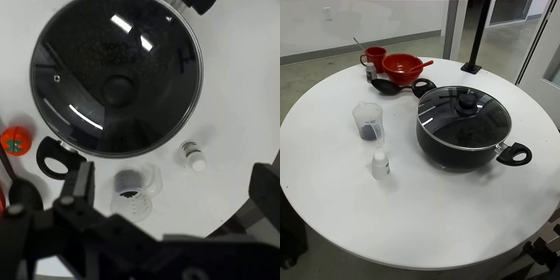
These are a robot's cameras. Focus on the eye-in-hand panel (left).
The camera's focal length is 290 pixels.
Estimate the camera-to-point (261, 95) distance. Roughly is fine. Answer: 560 mm.
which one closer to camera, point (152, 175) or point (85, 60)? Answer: Point (85, 60).
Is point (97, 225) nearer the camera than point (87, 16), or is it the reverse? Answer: Point (97, 225).
